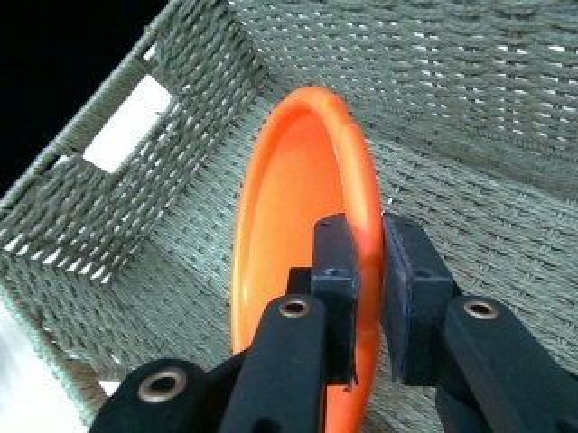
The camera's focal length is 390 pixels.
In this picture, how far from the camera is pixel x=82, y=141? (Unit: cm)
Maybe 29.7 cm.
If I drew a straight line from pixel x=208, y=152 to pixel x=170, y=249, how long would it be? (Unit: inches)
Close to 3.8 in.
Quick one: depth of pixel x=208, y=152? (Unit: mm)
The depth is 378 mm.
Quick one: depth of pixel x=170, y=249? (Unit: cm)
The depth is 35.3 cm.
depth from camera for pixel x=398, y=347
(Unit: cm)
Around 7.9 cm.
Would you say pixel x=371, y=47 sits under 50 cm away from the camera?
Yep.
